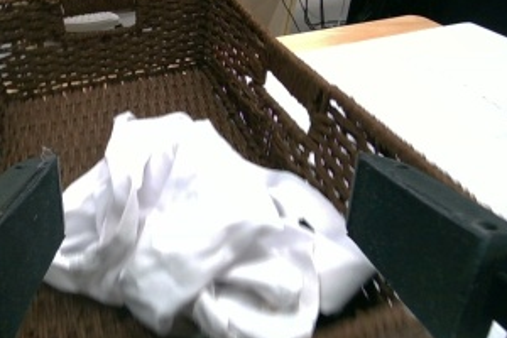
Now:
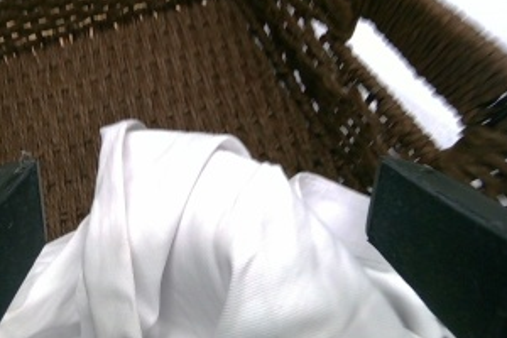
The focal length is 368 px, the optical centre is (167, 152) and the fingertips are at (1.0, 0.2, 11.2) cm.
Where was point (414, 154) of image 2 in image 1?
[294, 140]
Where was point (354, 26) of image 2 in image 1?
[264, 75]
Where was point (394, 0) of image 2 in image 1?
[277, 57]
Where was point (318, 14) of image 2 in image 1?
[247, 71]
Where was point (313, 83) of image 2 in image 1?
[247, 114]
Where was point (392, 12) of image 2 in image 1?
[277, 63]
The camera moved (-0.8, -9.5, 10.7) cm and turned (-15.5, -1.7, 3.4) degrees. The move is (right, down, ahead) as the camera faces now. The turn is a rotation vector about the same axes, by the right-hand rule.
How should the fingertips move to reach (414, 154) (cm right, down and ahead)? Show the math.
In image 1: (294, 140)
Lens distortion: small
Without the rotation = (294, 140) rotated by (15.5, 1.7, -3.4) degrees = (309, 28)
Shift in y = 28 − 154 = -126 px
Pixels from centre = 28 − 152 = -124 px
Depth = (focal length × move down − pixels from centre × move ahead) / shift = (368 × (-9.5) − (-124) × 10.7) / (-126) = (-3496 − (-1326.8)) / (-126) = -2169.2 / (-126) = 17.2 cm
Right of the camera ≈ 11.7 cm
Down from the camera ≈ 0.1 cm
From the fingertips = (right, down, depth) − fingertips = (11.7, 0.1, 17.2) − (1.0, 0.2, 11.2) = (10.7, -0.1, 6.0) cm
Between the fingers? no
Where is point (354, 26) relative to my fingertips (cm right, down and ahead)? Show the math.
In image 1: (264, 75)
Lens distortion: small
Without the rotation = (264, 75) rotated by (15.5, 1.7, -3.4) degrees = (278, -46)
Shift in x = 278 − 354 = -76 px
Pixels from centre = 278 − 167 = 111 px
Depth = (focal length × move right − pixels from centre × move ahead) / shift = (368 × (-0.8) − 111 × 10.7) / (-76) = (-294.4 − 1187.7) / (-76) = -1482.1 / (-76) = 19.5 cm
Right of the camera ≈ 10.0 cm
Down from the camera ≈ -6.8 cm
From the fingertips = (right, down, depth) − fingertips = (10.0, -6.8, 19.5) − (1.0, 0.2, 11.2) = (9.0, -7.0, 8.3) cm
Between the fingers? no
